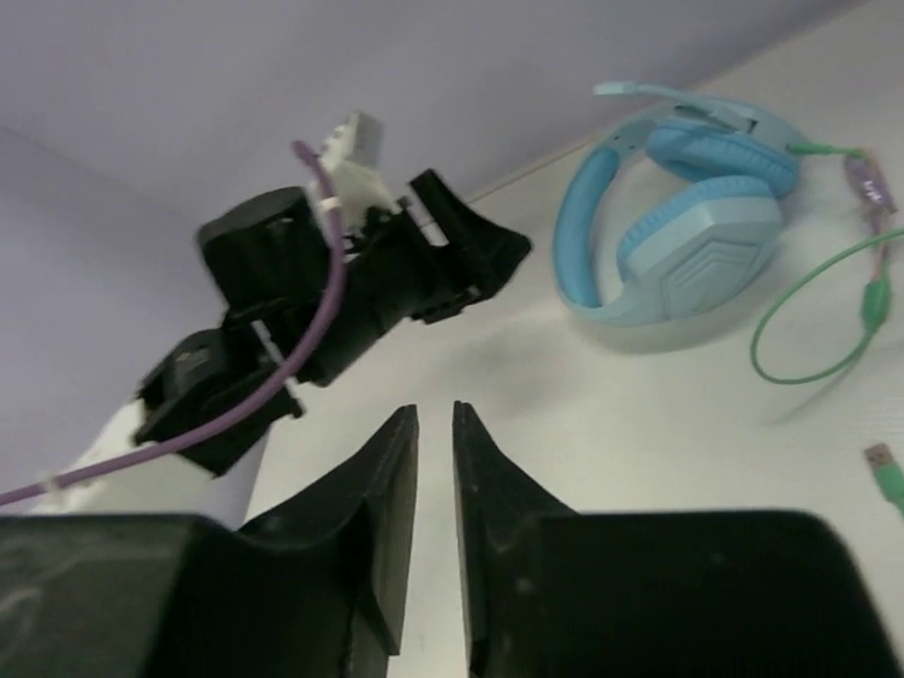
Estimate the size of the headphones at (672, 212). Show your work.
True size: about 16.2 cm
Edge pixels: (640, 323), (707, 97)
Size in the image = sqrt((707 - 640)^2 + (323 - 97)^2) = 236 px
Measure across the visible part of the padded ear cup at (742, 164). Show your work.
True size: about 10.5 cm
Edge pixels: (650, 137), (796, 181)
Size in the image = sqrt((796 - 650)^2 + (181 - 137)^2) = 152 px
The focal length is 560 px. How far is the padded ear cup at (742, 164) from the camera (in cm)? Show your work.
Depth = focal length * true size / size in the image = 560 * 10.5 / 152 = 38.7 cm
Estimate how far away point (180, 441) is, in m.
0.302
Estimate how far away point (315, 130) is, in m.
0.699
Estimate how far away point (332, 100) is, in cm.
65.0
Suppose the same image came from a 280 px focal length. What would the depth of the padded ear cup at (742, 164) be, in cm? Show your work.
Depth = focal length * true size / size in the image = 280 * 10.5 / 152 = 19.3 cm
